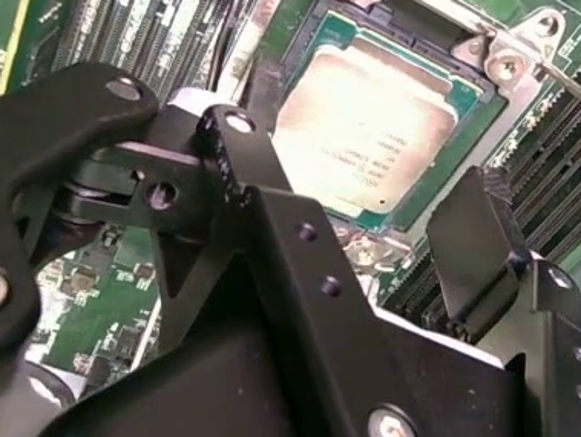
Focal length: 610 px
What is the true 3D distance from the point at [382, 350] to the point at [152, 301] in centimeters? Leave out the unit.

14.8

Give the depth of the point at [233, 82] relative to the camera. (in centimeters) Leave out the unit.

15.5

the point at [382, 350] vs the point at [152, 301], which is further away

point at [152, 301]

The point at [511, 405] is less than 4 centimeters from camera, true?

no

